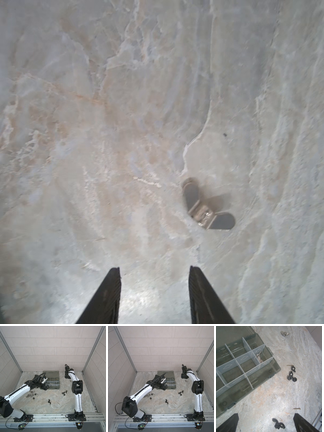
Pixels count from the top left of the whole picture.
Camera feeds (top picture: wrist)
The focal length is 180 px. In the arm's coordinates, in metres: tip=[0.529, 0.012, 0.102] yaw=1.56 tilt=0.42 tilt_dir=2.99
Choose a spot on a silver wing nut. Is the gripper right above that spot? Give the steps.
Silver wing nut: at (207, 207)
Spot straight below the gripper: (146, 226)
Offset right in the image ≈ 0.059 m
Offset up in the image ≈ 0.017 m
Image right, in the arm's axes = (cos(yaw), sin(yaw)) = (cos(1.56), sin(1.56)) = (0.011, 1.000)
Image up, in the arm's axes = (-sin(yaw), cos(yaw)) = (-1.000, 0.011)
Move = offset right × image right + offset up × image up = 0.059 × (0.011, 1.000) + 0.017 × (-1.000, 0.011) = (-0.016, 0.059) m
Goal = tip + move = (0.529, 0.012) + (-0.016, 0.059) = (0.513, 0.071) m
Distance to move = √((-0.016)² + 0.059²) = 0.061 m
Lined up (within 0.02 m)? 0.061 ≥ 0.02, so no
